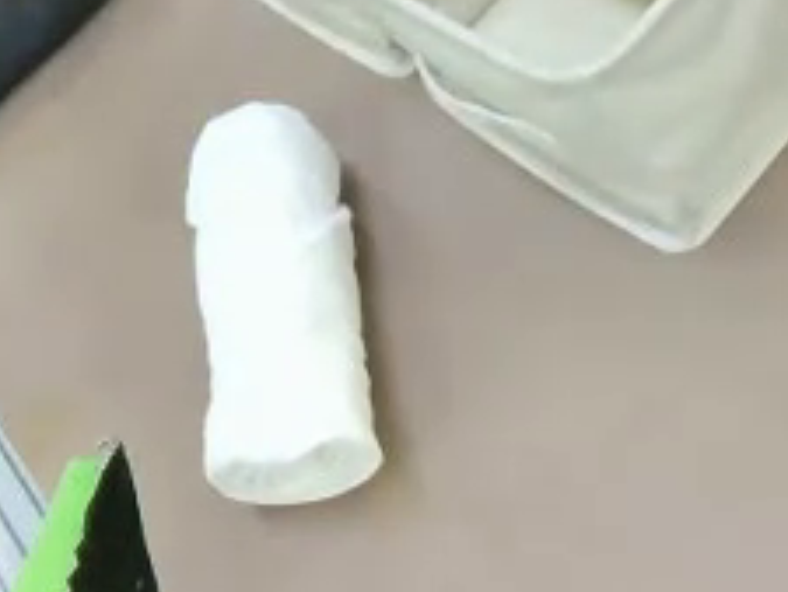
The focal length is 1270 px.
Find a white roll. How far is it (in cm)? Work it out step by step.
Position in the image: (274, 246)
Endpoints: (201, 309), (358, 298)
Span in the image = sqrt((358 - 201)^2 + (309 - 298)^2) = 157 px
Physical span ≈ 8.0 cm
Distance from the camera = focal length * physical span / span in the image = 1270 * 8.0 / 157 = 64.7 cm
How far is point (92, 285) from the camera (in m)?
0.780
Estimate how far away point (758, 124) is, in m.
0.591
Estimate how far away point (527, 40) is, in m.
0.728
